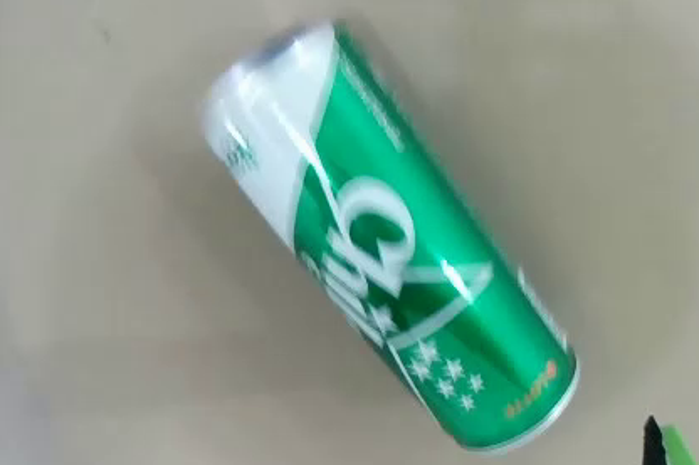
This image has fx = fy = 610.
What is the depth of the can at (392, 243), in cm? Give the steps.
Physical span ≈ 4.5 cm
Opposite edges: (328, 291), (460, 194)
Apparent span = √((460 - 328)² + (291 - 194)²) = 164 px
Distance = focal length · physical span / apparent span = 610 · 4.5 / 164 = 16.7 cm
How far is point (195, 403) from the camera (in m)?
0.222
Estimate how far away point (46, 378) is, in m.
0.210
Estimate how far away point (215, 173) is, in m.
0.193
